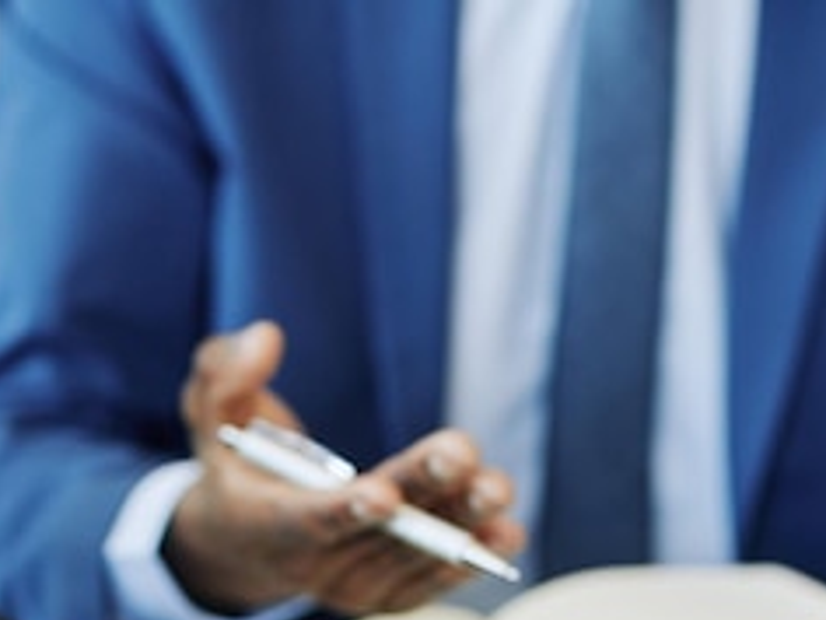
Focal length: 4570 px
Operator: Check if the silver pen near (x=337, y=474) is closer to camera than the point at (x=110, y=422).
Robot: yep
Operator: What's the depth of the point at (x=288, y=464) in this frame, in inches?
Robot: 60 in
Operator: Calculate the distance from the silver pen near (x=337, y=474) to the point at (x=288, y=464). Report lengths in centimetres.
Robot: 3 cm
